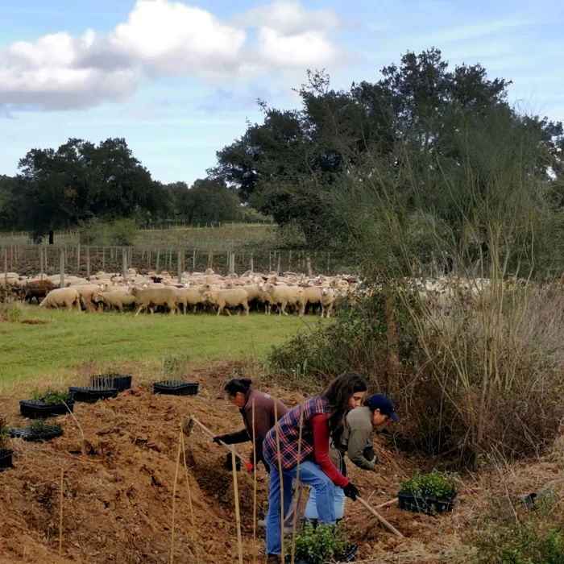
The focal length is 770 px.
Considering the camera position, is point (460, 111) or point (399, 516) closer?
point (399, 516)

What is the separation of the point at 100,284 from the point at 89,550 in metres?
21.5

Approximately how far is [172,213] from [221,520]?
66.3 metres

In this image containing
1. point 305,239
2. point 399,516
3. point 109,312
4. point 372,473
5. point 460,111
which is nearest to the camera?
point 399,516

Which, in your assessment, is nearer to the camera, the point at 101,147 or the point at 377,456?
the point at 377,456

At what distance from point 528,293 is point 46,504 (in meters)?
6.54

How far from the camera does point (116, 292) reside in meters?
25.6

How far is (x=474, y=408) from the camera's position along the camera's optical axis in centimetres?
942

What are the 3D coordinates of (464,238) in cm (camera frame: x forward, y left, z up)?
(962, -227, 54)

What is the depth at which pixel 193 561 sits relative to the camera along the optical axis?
6.45m

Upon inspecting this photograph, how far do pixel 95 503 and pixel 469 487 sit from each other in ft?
12.5

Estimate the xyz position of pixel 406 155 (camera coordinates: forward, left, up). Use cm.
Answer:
(1020, -164, 166)

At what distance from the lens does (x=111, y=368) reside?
39.7 feet

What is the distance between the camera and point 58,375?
40.5ft

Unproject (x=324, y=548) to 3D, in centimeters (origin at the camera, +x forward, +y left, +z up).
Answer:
(554, -30, -191)

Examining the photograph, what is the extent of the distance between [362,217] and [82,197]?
5980 cm

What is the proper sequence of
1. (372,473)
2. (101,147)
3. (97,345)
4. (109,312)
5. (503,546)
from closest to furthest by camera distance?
(503,546) < (372,473) < (97,345) < (109,312) < (101,147)

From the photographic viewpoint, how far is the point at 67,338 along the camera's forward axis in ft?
57.9

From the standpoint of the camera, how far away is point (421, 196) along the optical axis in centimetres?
1023

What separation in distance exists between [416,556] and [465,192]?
5444 millimetres

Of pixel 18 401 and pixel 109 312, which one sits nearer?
pixel 18 401

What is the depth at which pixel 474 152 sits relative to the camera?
32.3 ft

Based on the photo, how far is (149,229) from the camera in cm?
7138
